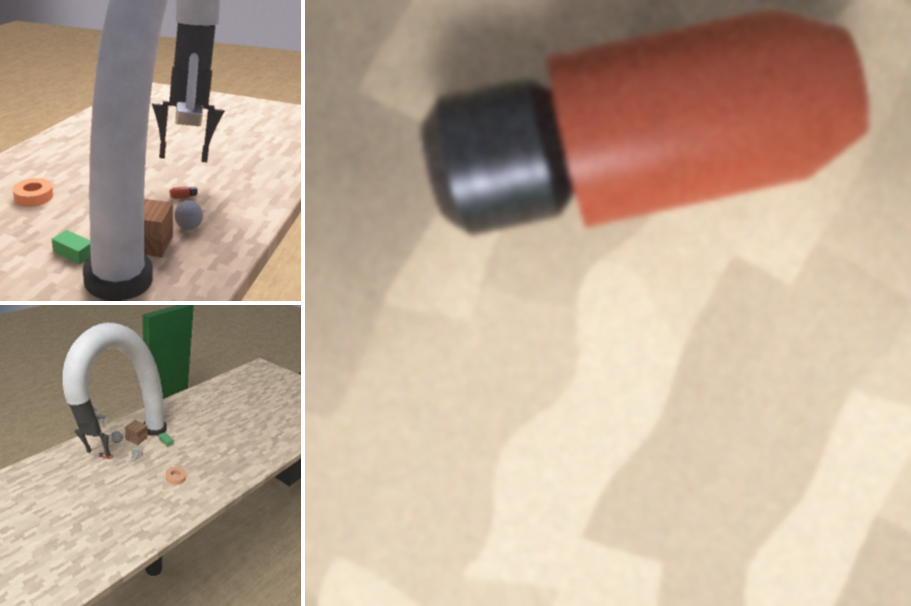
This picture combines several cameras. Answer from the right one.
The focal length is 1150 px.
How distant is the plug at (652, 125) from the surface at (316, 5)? 42 mm
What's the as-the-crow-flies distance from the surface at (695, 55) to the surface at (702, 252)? 28 mm
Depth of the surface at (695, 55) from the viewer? 113 mm
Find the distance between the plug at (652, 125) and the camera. 112 mm
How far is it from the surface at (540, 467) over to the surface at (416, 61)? 49 mm
